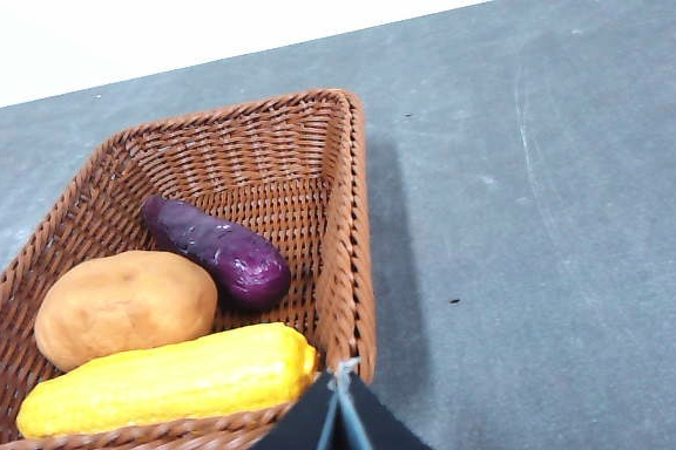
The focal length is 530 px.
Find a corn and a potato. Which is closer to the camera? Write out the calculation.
Corn: pixel (258, 366), depth ~ 21.3 cm
Potato: pixel (136, 299), depth ~ 23.5 cm
Comparison: 21.3 < 23.5
Answer: corn
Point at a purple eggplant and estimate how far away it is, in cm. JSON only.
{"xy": [248, 268], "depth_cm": 27.0}
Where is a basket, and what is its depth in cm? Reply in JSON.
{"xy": [274, 164], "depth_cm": 39.9}
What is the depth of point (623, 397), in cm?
23.0
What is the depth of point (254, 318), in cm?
29.1
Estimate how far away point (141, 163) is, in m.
0.393
